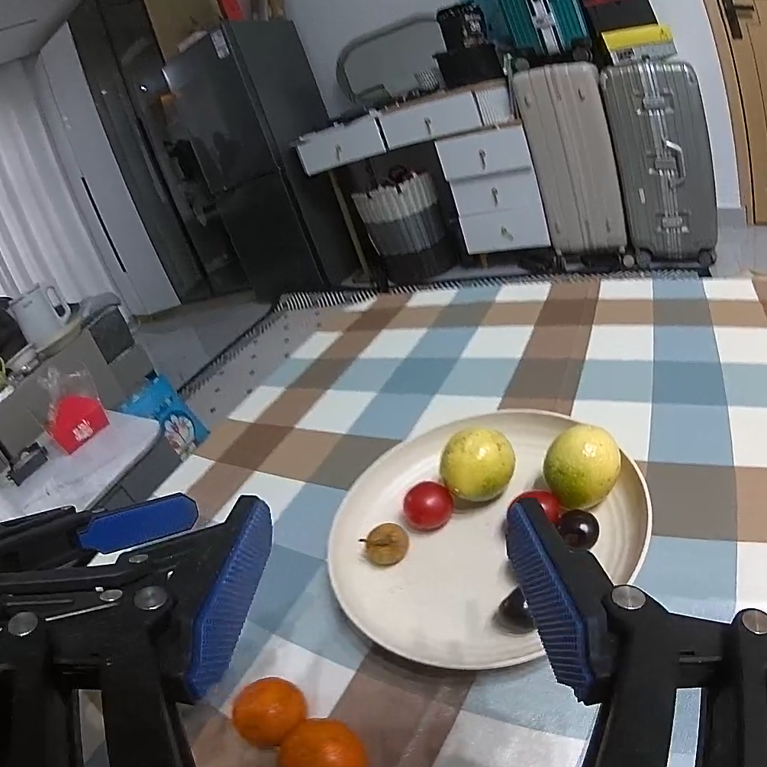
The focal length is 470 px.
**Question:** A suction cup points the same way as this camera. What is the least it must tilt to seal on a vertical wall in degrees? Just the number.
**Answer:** 30

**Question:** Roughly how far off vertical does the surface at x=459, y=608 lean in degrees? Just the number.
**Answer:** 89

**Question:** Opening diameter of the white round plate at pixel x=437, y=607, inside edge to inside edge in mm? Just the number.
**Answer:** 185

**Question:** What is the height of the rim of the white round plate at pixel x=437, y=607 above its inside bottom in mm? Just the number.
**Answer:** 23

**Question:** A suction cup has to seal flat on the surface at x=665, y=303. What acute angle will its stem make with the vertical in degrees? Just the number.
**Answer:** 0

